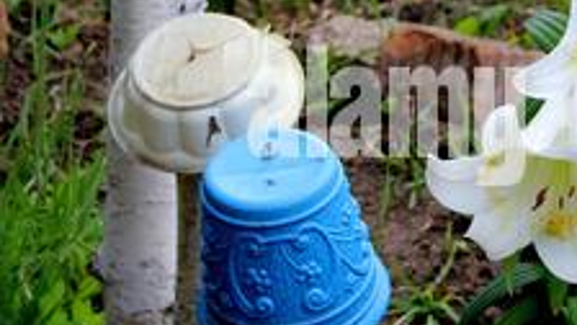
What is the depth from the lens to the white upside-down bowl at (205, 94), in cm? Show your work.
Opposite edges: (109, 95), (303, 95)
Real size across the view ≈ 20.2 cm
Apparent size = 303 − 109 = 194 px
Focal length ≈ 2280 px
Depth = focal length × real size / apparent size = 2280 × 20.2 / 194 = 237.4 cm
